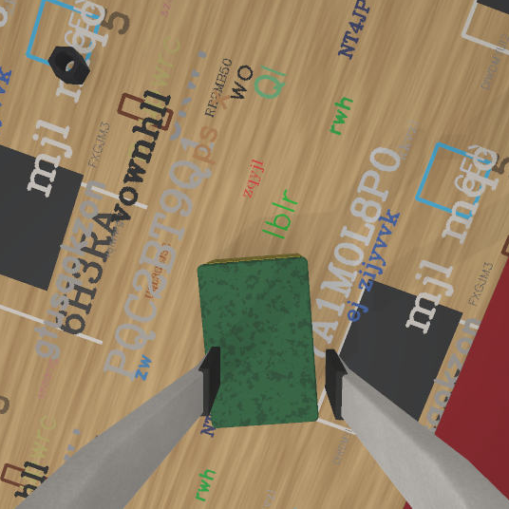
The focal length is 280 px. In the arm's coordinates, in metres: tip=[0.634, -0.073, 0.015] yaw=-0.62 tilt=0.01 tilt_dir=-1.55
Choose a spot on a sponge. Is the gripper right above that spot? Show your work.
Sponge: at (260, 339)
Where the gripper would land: (272, 363)
Error right in the image ≈ -0.008 m
Error up in the image ≈ 0.014 m
Image right, in the arm's axes = (cos(yaw), sin(yaw)) = (cos(-0.62), sin(-0.62)) = (0.814, -0.581)
Image up, in the arm's axes = (-sin(yaw), cos(yaw)) = (0.581, 0.814)
Move = error right * image right + error up * image up = -0.008 * (0.814, -0.581) + 0.014 * (0.581, 0.814) = (0.002, 0.016) m
Target = tip + move = (0.634, -0.073) + (0.002, 0.016) = (0.636, -0.057) m
Length of the move = sqrt(0.002^2 + 0.016^2) = 0.016 m
Lined up (within 0.02 m)? 0.016 < 0.02, so yes
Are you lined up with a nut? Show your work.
Nut: at (62, 63)
Where the gripper would land: (272, 363)
Error right in the image ≈ -0.147 m
Error up in the image ≈ 0.192 m
Image right, in the arm's axes = (cos(yaw), sin(yaw)) = (cos(-0.62), sin(-0.62)) = (0.814, -0.581)
Image up, in the arm's axes = (-sin(yaw), cos(yaw)) = (0.581, 0.814)
Move = error right * image right + error up * image up = -0.147 * (0.814, -0.581) + 0.192 * (0.581, 0.814) = (-0.008, 0.242) m
Target = tip + move = (0.634, -0.073) + (-0.008, 0.242) = (0.626, 0.169) m
Length of the move = sqrt((-0.008)^2 + 0.242^2) = 0.242 m
Lined up (within 0.02 m)? 0.242 >= 0.02, so no
